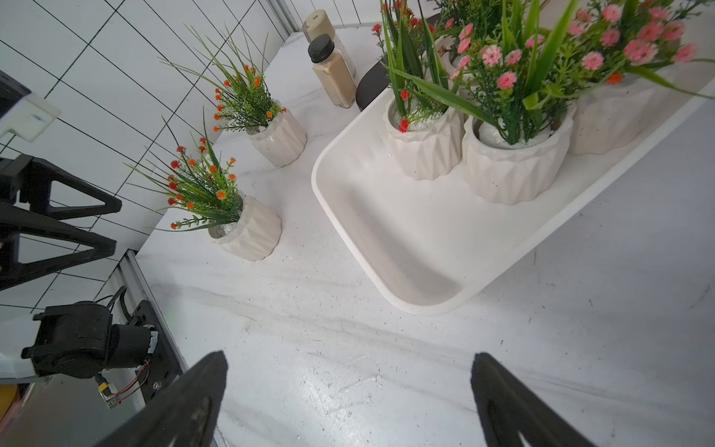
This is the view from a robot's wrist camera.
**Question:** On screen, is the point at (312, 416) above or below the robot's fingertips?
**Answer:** Below

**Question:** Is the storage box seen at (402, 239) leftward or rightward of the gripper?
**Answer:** Right

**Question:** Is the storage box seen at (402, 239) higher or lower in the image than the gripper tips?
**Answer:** Higher

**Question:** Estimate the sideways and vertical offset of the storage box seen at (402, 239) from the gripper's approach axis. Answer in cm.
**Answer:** Right: 6.8cm, down: 7.4cm

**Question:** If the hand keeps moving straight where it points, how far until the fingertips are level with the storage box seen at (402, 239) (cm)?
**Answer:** 21.9cm

